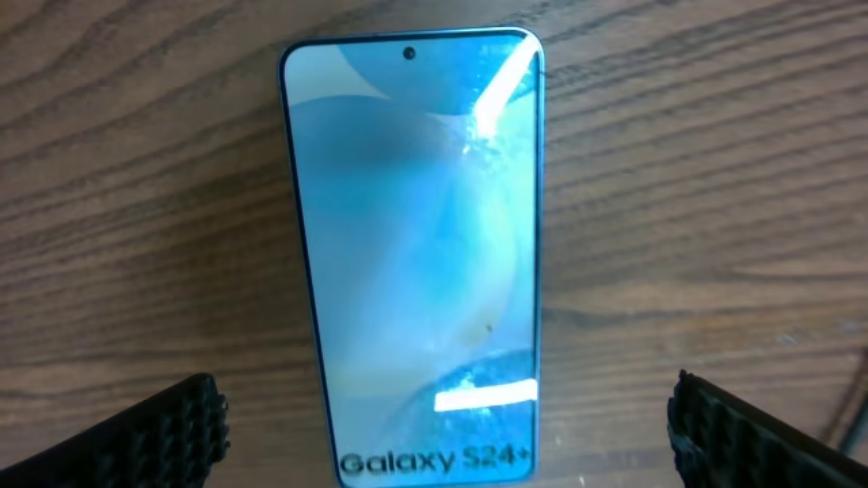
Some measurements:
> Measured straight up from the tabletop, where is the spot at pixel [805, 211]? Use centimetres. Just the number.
0.0
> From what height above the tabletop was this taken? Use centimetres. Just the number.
14.2
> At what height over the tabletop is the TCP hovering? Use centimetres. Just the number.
6.0
